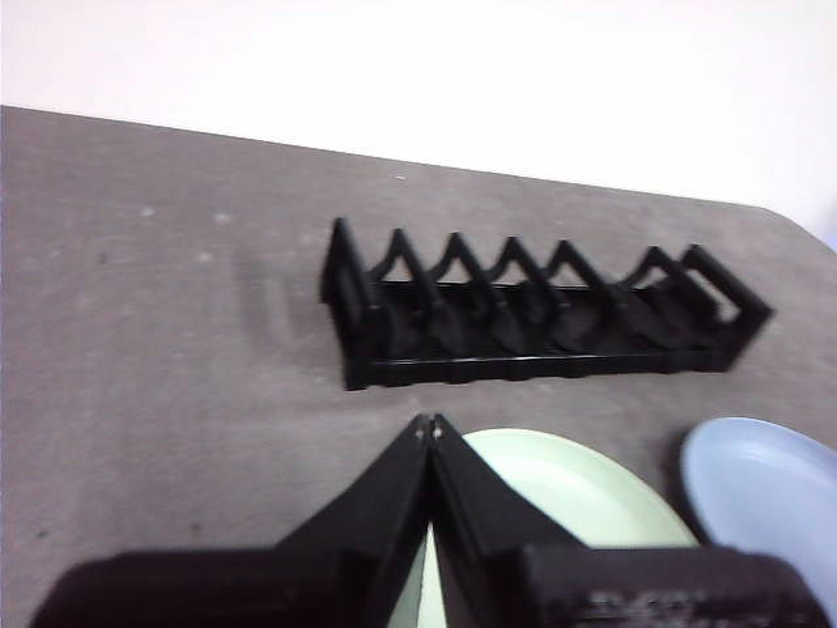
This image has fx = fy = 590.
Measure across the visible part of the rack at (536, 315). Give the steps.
True size ≈ 40.7 cm
Edge pixels: (323, 303), (756, 335)
Size in the image = √((756 − 323)² + (335 − 303)²) = 434 px
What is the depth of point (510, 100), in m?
0.804
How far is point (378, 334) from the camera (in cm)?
44.8
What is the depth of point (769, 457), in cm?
49.7
